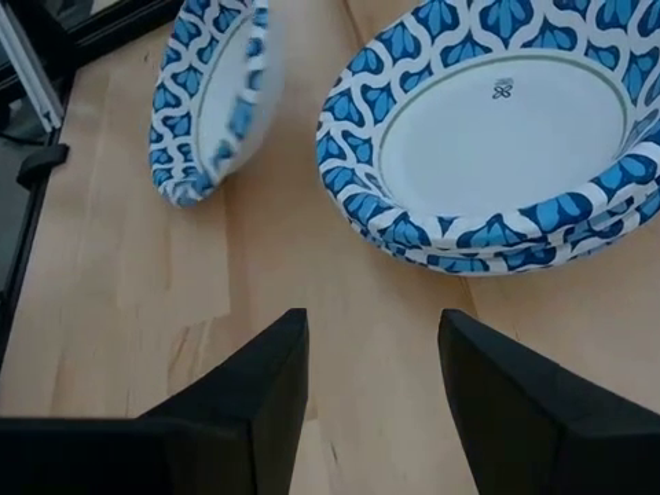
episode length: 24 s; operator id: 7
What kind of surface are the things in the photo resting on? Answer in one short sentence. They are on a light wooden surface.
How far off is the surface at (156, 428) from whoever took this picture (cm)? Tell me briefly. About 3.5 centimeters from the camera.
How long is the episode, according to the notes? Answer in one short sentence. The episode is 24 seconds long.
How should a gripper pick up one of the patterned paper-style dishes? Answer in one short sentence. Grip it gently by the rim so that it doesn't bend or get crushed.
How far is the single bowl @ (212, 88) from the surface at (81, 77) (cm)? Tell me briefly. They're about 25.6 centimeters apart.
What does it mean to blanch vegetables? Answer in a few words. Boil briefly, then chill in ice water
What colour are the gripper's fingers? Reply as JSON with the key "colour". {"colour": "black"}
